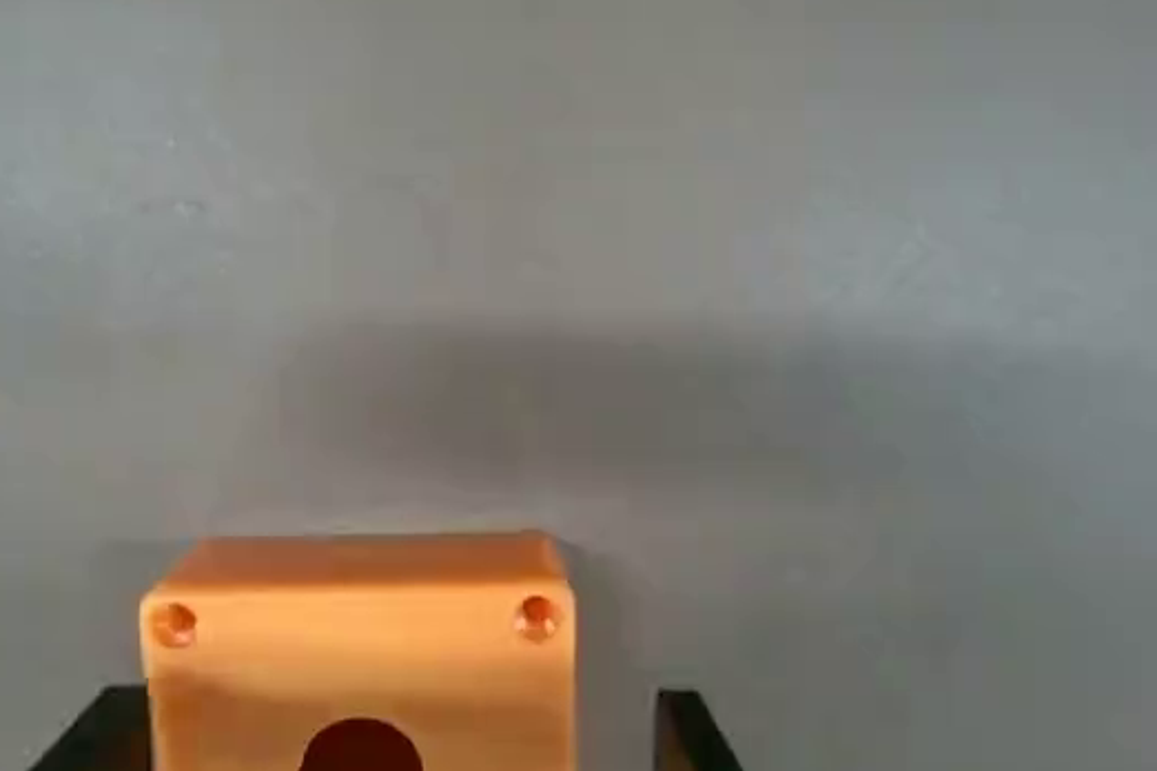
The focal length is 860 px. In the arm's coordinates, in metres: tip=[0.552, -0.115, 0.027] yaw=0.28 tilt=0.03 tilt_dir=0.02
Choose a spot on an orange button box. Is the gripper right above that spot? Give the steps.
Orange button box: at (362, 734)
Where the gripper would land: (408, 703)
Offset right in the picture ≈ -0.008 m
Offset up in the picture ≈ -0.006 m
Picture right, in the arm's axes = (cos(yaw), sin(yaw)) = (cos(0.28), sin(0.28)) = (0.961, 0.276)
Picture up, in the arm's axes = (-sin(yaw), cos(yaw)) = (-0.276, 0.961)
Move = offset right × picture right + offset up × picture up = -0.008 × (0.961, 0.276) + (-0.006) × (-0.276, 0.961) = (-0.006, -0.008) m
Goal = tip + move = (0.552, -0.115) + (-0.006, -0.008) = (0.546, -0.123) m
Length of the move = √((-0.006)² + (-0.008)²) = 0.010 m
Lined up (within 0.02 m)? 0.010 < 0.02, so yes
